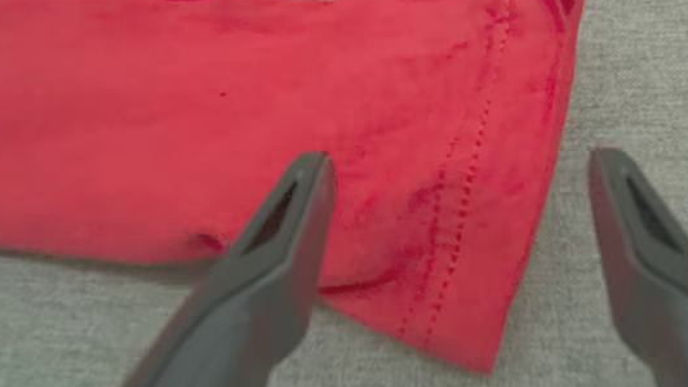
Question: Estimate depth: pixel (x=276, y=57).
A: 4.1 cm B: 9.7 cm C: 6.3 cm D: 14.9 cm
Answer: D

Question: Which is more close to camera, pixel (x=577, y=342) or pixel (x=251, y=106)?
A: pixel (x=251, y=106) B: pixel (x=577, y=342)
Answer: B

Question: How far is pixel (x=631, y=62) from me, looking through this camera?
A: 14.0 cm B: 7.9 cm C: 4.5 cm
Answer: A

